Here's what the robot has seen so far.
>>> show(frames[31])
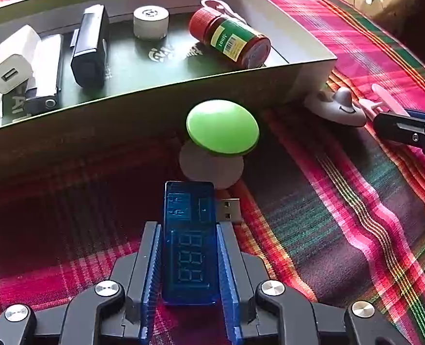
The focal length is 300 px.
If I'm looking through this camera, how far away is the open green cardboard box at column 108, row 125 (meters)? 0.134 m
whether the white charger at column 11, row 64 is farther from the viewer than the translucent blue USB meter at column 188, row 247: yep
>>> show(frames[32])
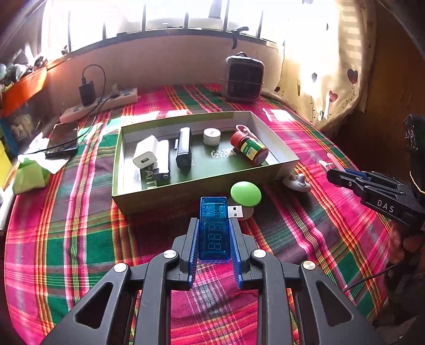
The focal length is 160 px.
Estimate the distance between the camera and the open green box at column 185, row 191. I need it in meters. 0.170 m
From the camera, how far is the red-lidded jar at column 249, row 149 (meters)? 0.226 m
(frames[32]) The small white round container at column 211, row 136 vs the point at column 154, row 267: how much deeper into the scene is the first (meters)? 0.183 m
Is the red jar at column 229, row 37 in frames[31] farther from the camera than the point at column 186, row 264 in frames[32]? yep
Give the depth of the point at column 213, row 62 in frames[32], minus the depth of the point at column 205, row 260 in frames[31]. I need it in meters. 0.364 m
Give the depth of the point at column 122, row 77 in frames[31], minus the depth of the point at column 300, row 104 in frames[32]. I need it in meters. -0.354 m
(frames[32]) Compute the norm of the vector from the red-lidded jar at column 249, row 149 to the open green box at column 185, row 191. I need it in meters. 0.113 m
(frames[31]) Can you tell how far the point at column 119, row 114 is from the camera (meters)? 0.131 m
